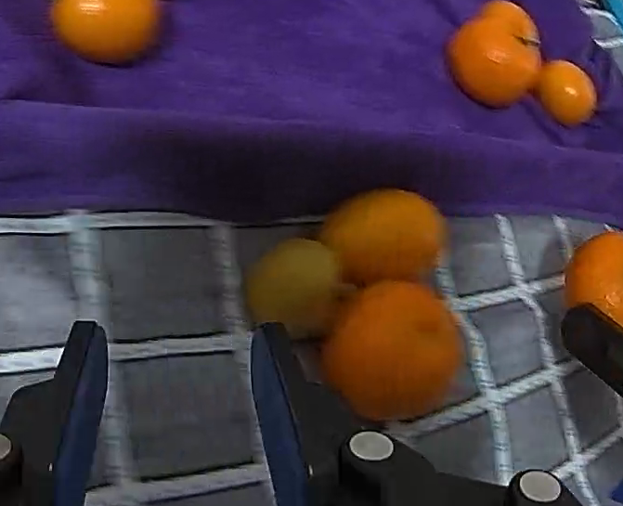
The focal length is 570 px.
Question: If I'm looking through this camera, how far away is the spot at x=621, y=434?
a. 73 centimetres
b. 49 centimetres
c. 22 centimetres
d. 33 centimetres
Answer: c

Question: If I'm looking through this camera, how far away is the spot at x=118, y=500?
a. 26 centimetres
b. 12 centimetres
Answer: b

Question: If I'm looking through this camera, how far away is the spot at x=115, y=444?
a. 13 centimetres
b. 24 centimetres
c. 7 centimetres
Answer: a

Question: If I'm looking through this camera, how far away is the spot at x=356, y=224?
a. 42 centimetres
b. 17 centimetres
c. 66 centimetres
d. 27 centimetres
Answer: b

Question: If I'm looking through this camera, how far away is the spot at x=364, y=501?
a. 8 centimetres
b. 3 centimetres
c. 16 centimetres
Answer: a

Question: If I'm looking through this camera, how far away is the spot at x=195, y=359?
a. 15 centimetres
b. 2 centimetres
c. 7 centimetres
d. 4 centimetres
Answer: a

